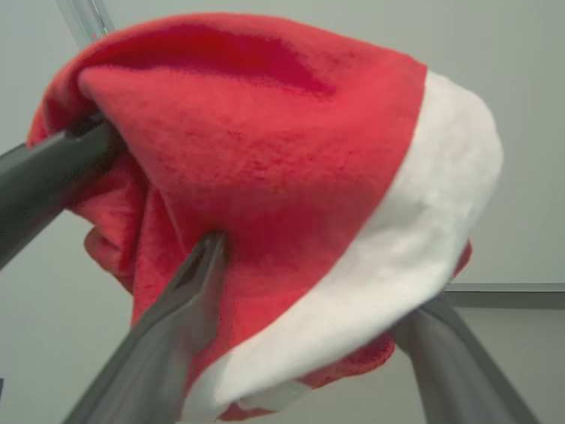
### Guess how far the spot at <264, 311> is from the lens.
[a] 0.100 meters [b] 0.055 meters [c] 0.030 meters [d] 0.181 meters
a

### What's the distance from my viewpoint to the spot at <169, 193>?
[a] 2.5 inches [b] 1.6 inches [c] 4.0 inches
c

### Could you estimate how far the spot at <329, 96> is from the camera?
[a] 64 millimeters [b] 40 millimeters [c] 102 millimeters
c

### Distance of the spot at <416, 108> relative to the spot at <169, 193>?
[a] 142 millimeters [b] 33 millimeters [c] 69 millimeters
c

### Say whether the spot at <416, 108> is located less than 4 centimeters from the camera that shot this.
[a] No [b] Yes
a

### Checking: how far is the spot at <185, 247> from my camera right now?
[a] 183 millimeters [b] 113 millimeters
b

